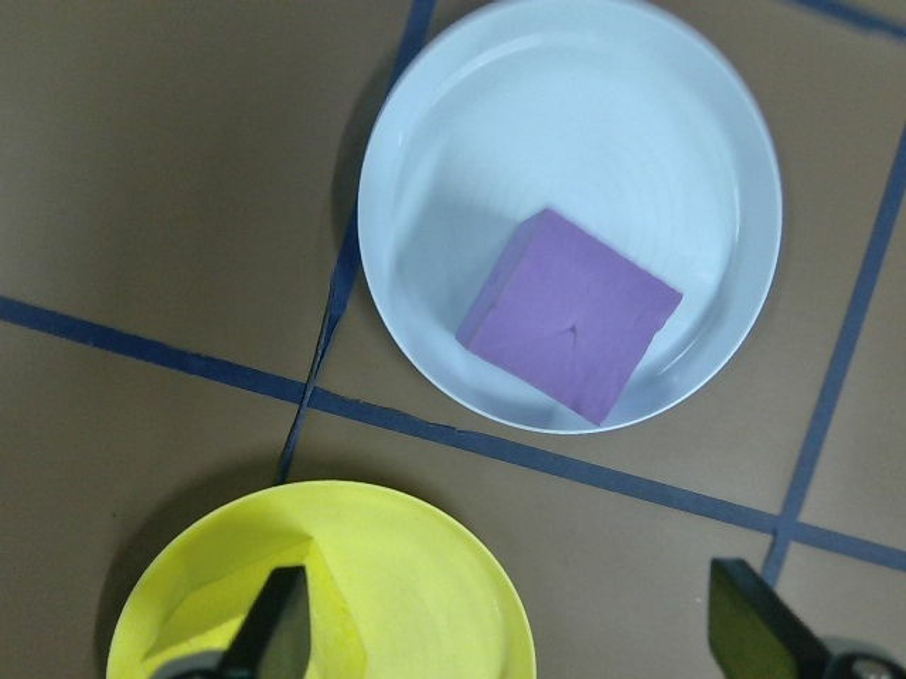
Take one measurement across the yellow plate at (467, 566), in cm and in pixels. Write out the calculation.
True size ~ 16.0 cm
Edges: (139, 579), (510, 579)
Apparent size = 510 - 139 = 371 px
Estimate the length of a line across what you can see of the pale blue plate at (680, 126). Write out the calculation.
True size ~ 18.9 cm
Edges: (358, 217), (782, 217)
Apparent size = 782 - 358 = 424 px
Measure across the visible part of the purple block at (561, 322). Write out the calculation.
True size ~ 5.8 cm
Edges: (524, 381), (611, 246)
Apparent size = sqrt((611 - 524)**2 + (381 - 246)**2) = 161 px
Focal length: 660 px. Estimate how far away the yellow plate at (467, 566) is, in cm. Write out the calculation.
Distance from the camera = focal length * true size / apparent size = 660 * 16.0 / 371 = 28.5 cm
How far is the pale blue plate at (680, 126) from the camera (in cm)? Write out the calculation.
Distance from the camera = focal length * true size / apparent size = 660 * 18.9 / 424 = 29.4 cm
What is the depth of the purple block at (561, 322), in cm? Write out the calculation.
Distance from the camera = focal length * true size / apparent size = 660 * 5.8 / 161 = 23.8 cm
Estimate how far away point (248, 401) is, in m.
0.295
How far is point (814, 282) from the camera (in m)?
0.313
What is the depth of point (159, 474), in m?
0.294
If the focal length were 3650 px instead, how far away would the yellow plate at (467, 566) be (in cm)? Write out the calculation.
Distance from the camera = focal length * true size / apparent size = 3650 * 16.0 / 371 = 157.4 cm
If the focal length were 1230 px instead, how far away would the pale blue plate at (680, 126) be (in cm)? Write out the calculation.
Distance from the camera = focal length * true size / apparent size = 1230 * 18.9 / 424 = 54.8 cm
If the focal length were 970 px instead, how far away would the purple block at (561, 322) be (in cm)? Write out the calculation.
Distance from the camera = focal length * true size / apparent size = 970 * 5.8 / 161 = 34.9 cm
